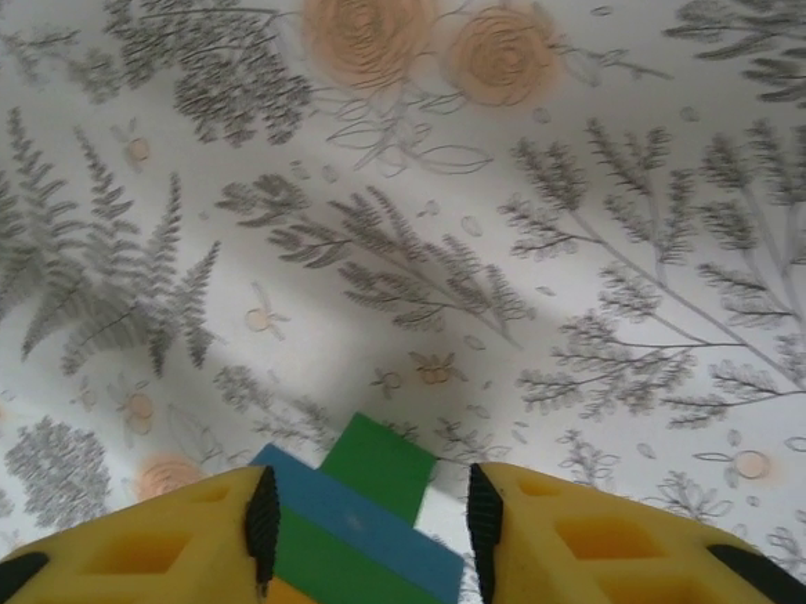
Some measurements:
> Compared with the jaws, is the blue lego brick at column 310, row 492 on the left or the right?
left
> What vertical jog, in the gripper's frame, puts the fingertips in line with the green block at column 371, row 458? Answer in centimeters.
down: 5.1 cm
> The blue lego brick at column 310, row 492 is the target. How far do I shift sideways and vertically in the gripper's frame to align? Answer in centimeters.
left: 1.6 cm, then down: 3.8 cm
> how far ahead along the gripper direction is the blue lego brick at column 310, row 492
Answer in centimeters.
3.6 cm
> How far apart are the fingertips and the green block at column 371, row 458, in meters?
0.081 m
